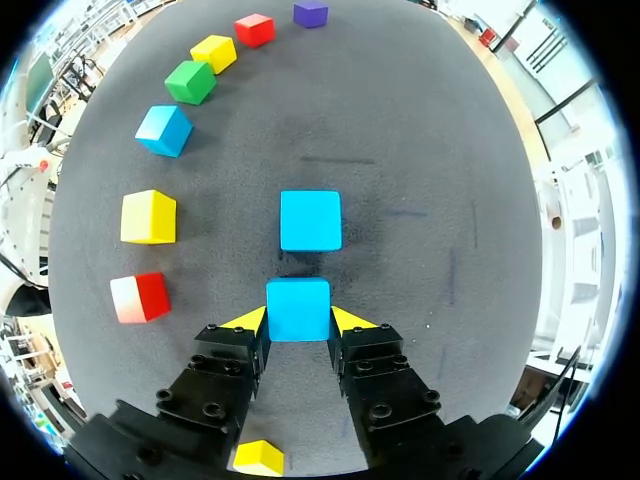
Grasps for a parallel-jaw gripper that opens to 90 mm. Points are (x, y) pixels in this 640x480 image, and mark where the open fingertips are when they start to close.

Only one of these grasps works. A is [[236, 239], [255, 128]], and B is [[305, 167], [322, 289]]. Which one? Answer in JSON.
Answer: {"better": "B", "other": "misses"}

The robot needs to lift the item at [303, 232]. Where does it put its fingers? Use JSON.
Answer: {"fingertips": [[266, 226], [352, 226]]}

